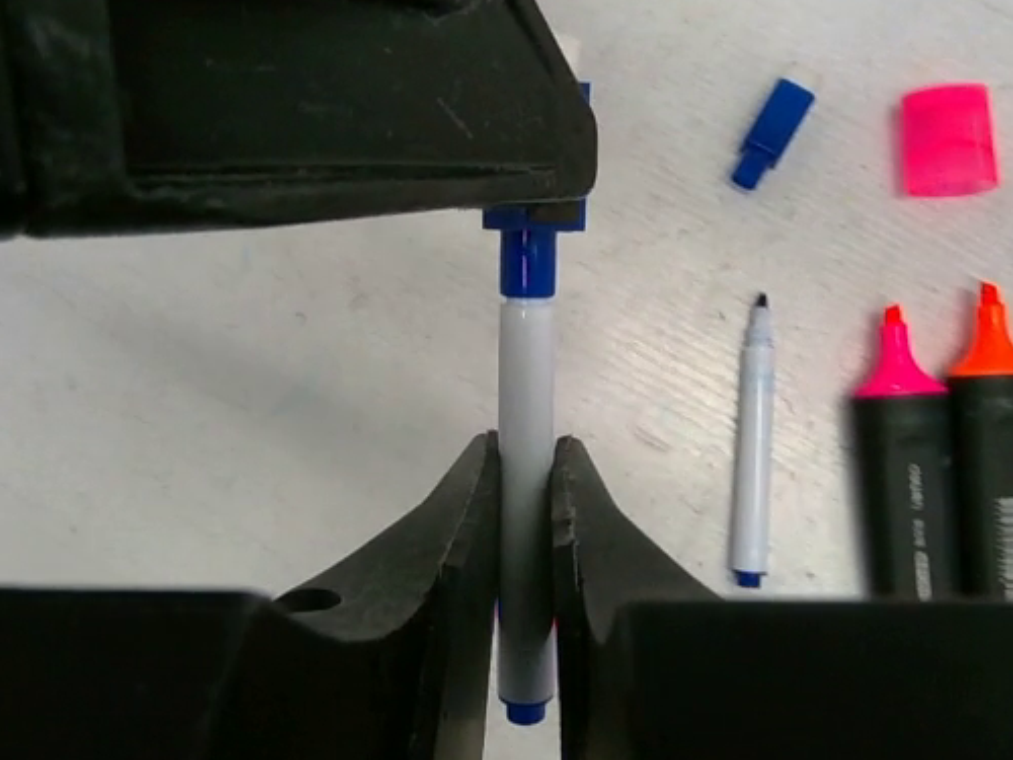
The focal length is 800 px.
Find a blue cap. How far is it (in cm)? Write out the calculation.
Location: (791, 100)
Edge pixels: (741, 185), (798, 86)
Size in pixels = sqrt((798 - 741)**2 + (185 - 86)**2) = 114 px
True size ~ 3.4 cm
Distance from the camera = focal length * true size / size in pixels = 800 * 3.4 / 114 = 23.9 cm
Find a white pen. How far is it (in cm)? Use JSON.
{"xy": [750, 501], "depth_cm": 23.8}
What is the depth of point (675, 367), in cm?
24.6
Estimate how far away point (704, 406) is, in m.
0.24
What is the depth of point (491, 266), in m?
0.25
